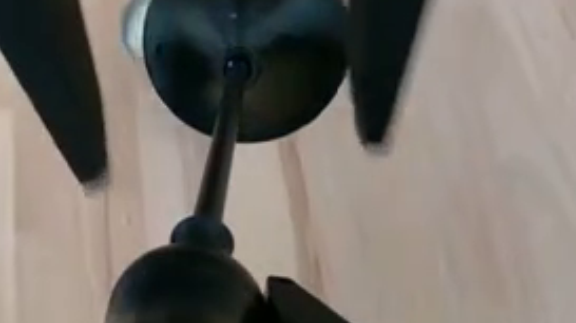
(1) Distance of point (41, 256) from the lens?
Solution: 40.1 centimetres
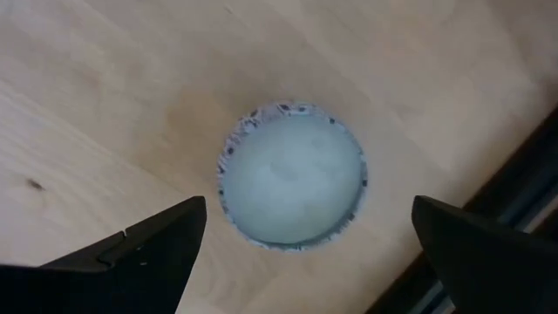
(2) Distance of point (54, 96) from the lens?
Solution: 12.2 centimetres
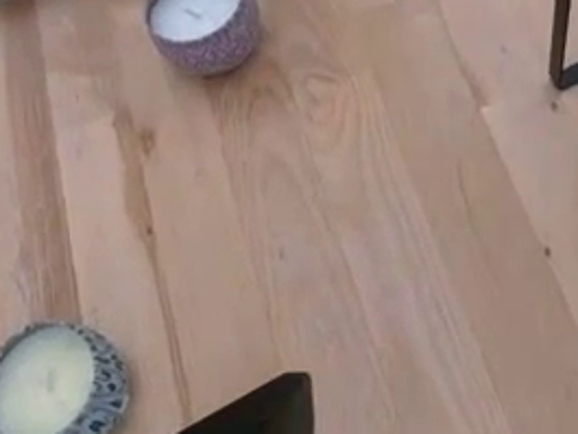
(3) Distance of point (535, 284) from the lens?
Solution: 32.6 centimetres
